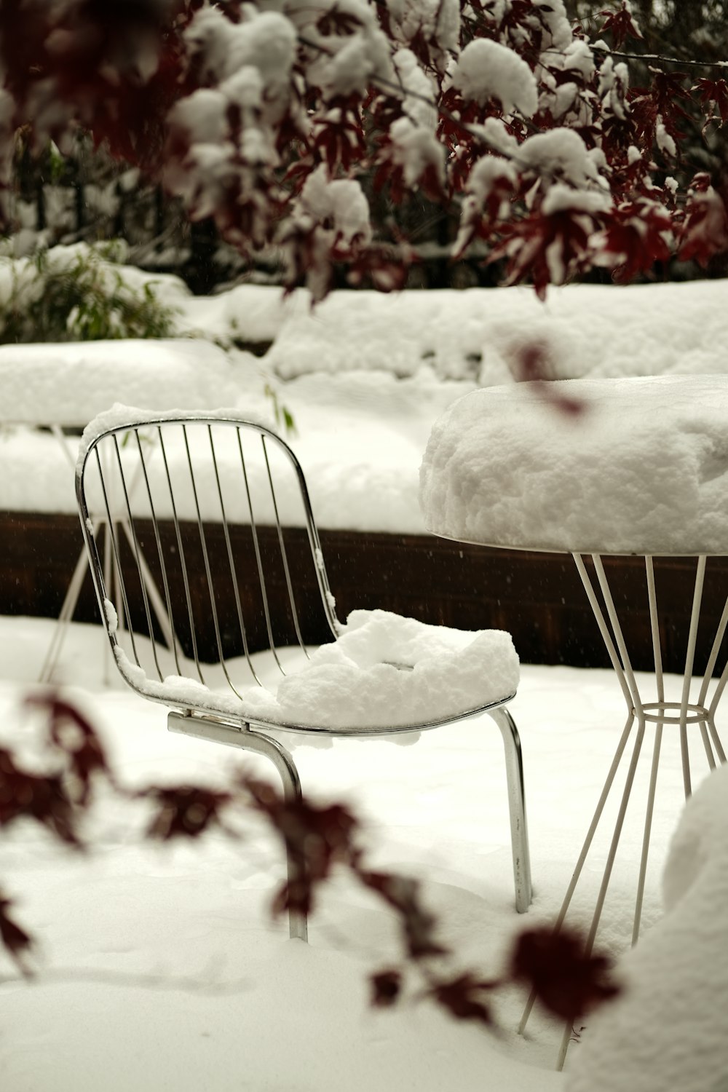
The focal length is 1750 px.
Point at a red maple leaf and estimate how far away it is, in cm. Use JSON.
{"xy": [562, 972], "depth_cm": 101.3}
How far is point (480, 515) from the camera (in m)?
1.380
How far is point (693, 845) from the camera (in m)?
1.030
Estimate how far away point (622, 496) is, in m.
1.320
